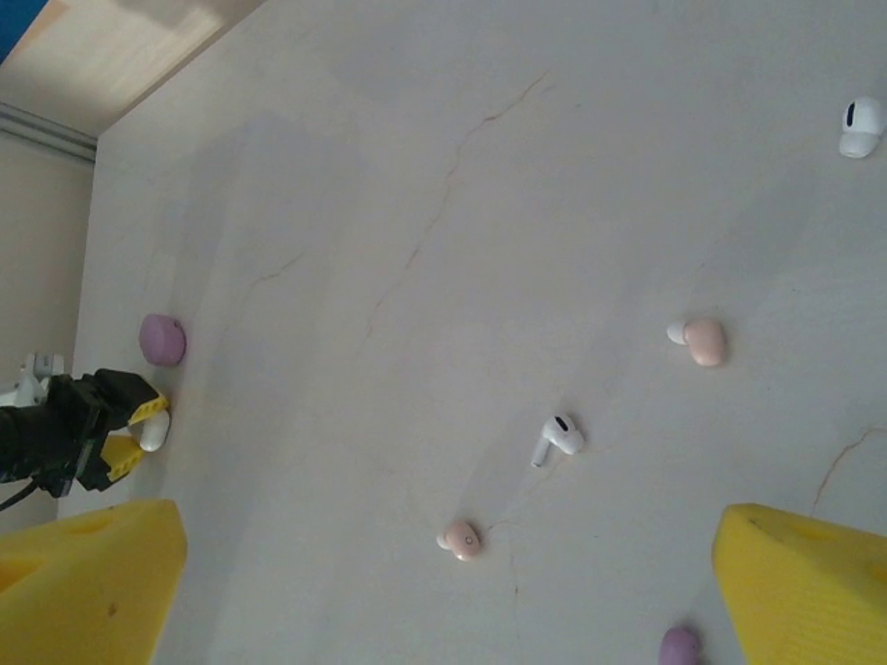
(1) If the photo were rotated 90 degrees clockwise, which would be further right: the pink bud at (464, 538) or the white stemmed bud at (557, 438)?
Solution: The white stemmed bud.
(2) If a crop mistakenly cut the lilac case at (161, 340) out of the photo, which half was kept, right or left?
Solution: Right.
